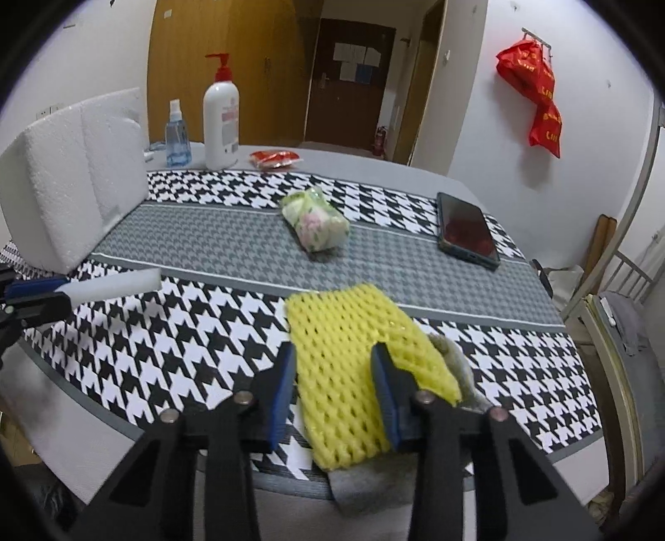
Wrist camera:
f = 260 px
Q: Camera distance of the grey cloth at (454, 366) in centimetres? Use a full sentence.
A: The camera sees the grey cloth at (454, 366) at a depth of 11.2 centimetres.
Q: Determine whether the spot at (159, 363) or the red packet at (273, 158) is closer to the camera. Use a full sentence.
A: Of the spot at (159, 363) and the red packet at (273, 158), the one in front from the camera's view is the spot at (159, 363).
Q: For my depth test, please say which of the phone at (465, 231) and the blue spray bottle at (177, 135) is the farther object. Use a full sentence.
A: Comparing how far the phone at (465, 231) and the blue spray bottle at (177, 135) are from the camera, the farther is the blue spray bottle.
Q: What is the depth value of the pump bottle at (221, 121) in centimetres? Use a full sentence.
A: The camera depth at the pump bottle at (221, 121) is 29.7 centimetres.
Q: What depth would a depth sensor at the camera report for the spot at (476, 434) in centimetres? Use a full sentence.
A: The depth of the spot at (476, 434) is 6.1 centimetres.
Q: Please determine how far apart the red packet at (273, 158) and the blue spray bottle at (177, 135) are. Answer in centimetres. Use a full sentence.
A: The real-world distance between the red packet at (273, 158) and the blue spray bottle at (177, 135) is approximately 20.1 centimetres.
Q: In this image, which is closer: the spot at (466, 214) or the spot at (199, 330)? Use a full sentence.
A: Comparing the spot at (466, 214) with the spot at (199, 330), the nearer to the camera is the spot at (199, 330).
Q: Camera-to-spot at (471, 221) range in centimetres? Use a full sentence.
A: The picture puts the spot at (471, 221) at a depth of 30.0 centimetres.
